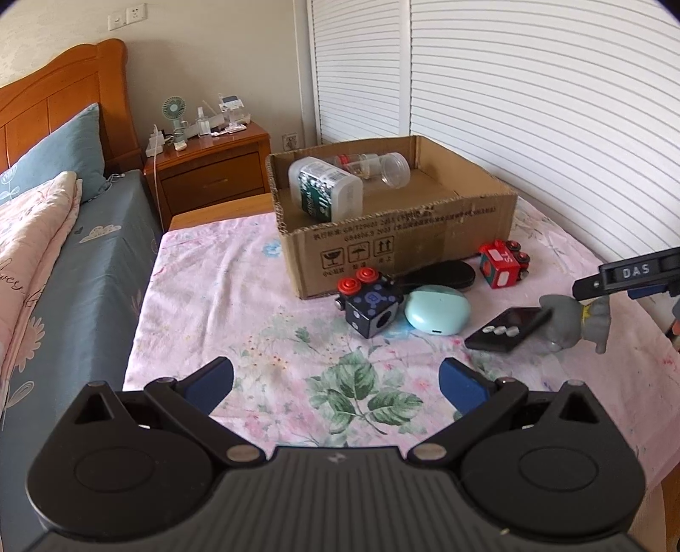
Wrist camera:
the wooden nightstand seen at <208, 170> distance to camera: 1031mm
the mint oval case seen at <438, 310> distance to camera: 256mm
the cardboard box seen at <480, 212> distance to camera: 292mm
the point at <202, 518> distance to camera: 40mm
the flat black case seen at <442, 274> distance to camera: 302mm
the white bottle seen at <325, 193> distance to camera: 326mm
